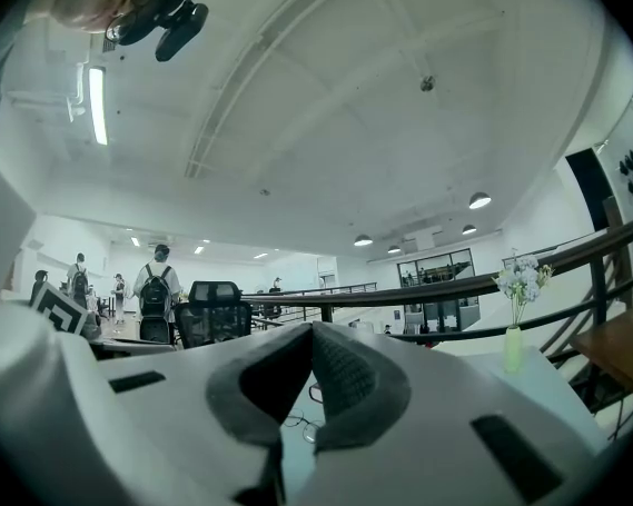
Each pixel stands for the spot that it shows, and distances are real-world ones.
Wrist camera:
(1) I'm wondering how far point [269, 157] is from point [168, 195].
Solution: 2.13 m.
(2) Determine whether point [419, 121] is positioned farther from the camera than point [389, 259]. Return a boolean.
Solution: False
(3) I'm checking: point [203, 218] further than 1.7 m from the camera? Return a boolean.
Solution: True
